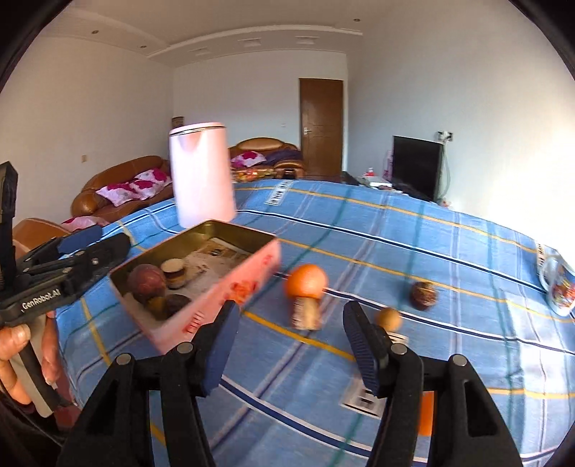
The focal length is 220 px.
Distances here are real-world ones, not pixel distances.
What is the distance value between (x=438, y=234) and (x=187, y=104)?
189.88 inches

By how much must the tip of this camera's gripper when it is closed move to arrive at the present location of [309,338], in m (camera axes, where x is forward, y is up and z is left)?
(0.073, -0.052, -0.017)

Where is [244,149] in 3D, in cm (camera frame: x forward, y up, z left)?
(355.1, 171.0, 80.7)

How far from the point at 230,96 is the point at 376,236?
440.8 cm

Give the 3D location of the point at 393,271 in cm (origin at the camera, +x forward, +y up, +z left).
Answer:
(29.1, -3.4, -14.8)

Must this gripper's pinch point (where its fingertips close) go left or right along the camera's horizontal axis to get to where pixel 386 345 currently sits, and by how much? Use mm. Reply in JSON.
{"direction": "right", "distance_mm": 37}

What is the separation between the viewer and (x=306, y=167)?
13.974 feet

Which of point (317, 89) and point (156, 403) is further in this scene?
point (317, 89)

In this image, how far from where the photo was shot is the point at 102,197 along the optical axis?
1666 millimetres

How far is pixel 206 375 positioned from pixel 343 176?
4609mm

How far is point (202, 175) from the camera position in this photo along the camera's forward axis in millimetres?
394

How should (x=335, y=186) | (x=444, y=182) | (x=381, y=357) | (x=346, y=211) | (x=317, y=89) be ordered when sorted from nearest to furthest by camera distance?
(x=381, y=357)
(x=346, y=211)
(x=335, y=186)
(x=444, y=182)
(x=317, y=89)

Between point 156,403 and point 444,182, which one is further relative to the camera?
point 444,182

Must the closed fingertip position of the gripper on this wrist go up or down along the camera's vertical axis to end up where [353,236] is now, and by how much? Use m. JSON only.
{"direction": "up", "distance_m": 0.056}

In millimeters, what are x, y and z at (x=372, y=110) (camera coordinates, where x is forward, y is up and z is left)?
(2582, 1979, -1182)

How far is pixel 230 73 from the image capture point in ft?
10.449

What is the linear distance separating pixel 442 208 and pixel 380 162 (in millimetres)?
2633

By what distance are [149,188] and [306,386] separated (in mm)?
2757

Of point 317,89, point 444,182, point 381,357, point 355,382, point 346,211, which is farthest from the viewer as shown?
point 317,89

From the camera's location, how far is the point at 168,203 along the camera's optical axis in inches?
19.77

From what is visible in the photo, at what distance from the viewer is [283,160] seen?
333.3cm

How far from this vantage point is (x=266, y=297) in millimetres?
257

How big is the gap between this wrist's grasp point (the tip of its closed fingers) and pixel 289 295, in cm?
10.3

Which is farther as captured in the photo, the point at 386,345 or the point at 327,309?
the point at 327,309

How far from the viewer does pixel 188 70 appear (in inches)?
119.73

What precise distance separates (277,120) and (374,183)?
2714 millimetres

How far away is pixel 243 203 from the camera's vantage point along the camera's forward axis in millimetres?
526
